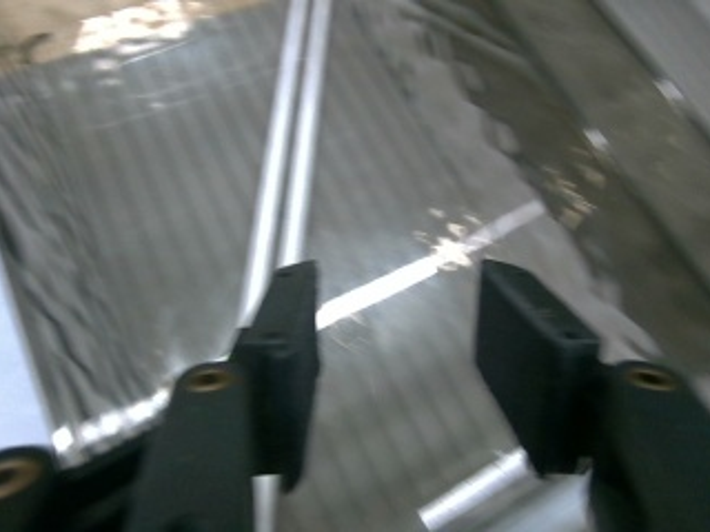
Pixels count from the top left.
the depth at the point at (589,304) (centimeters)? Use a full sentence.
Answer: Along the camera's viewing axis, the point at (589,304) is 20.1 centimeters out.
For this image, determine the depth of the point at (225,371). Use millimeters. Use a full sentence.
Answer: Along the camera's viewing axis, the point at (225,371) is 71 millimeters out.
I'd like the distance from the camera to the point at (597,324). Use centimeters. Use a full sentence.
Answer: The point at (597,324) is at a depth of 19.9 centimeters.
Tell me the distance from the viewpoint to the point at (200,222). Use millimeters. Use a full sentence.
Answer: The distance from the camera to the point at (200,222) is 194 millimeters.
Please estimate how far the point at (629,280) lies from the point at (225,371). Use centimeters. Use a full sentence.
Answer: Measured point to point, the point at (629,280) and the point at (225,371) are 19.3 centimeters apart.
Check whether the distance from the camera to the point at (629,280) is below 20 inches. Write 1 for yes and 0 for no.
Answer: 1
